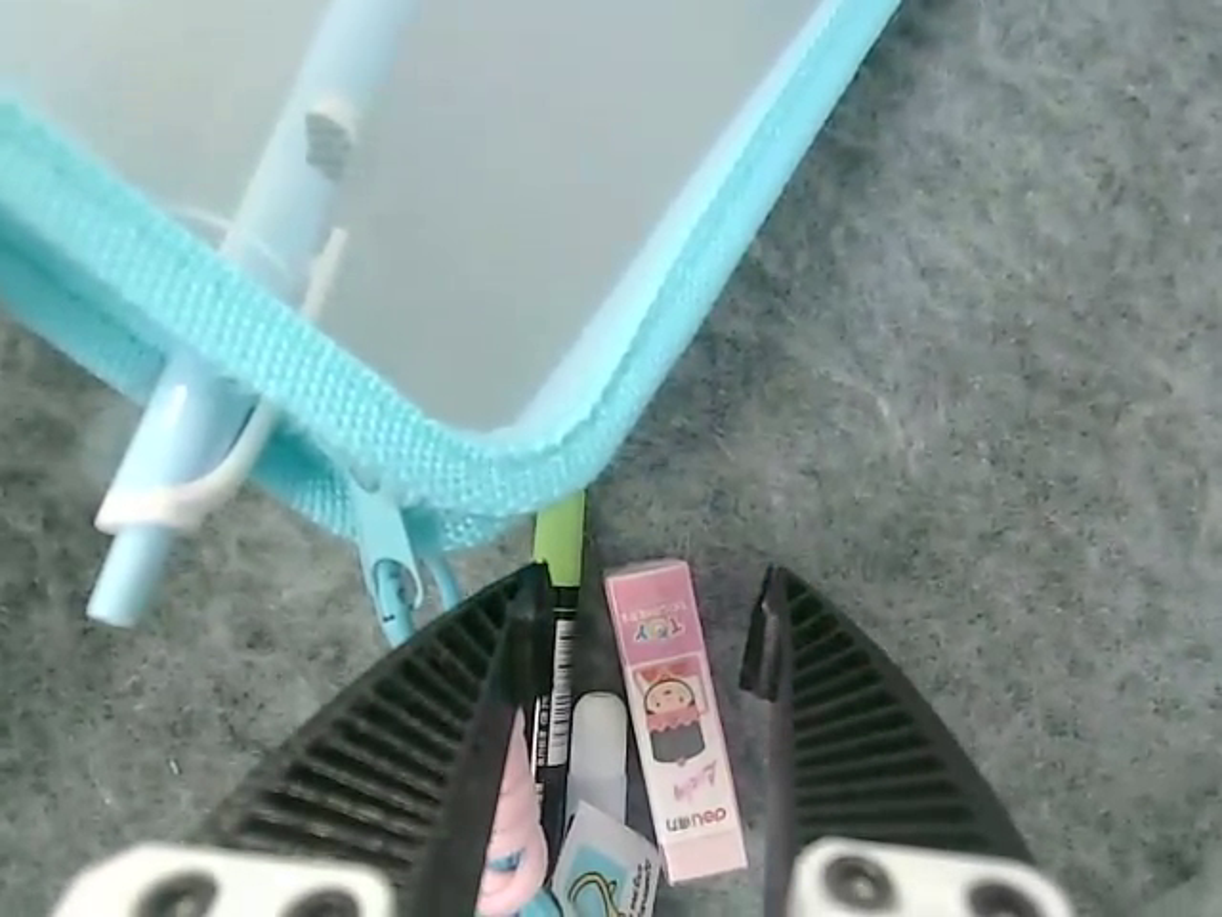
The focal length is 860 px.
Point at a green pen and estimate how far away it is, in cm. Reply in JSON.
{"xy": [562, 524], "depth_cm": 17.4}
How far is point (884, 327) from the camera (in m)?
0.188
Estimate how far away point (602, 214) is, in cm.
18.6
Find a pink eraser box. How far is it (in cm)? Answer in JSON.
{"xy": [652, 597], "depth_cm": 16.4}
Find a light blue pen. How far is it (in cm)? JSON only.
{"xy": [193, 428], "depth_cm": 10.0}
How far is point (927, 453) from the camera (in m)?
0.187
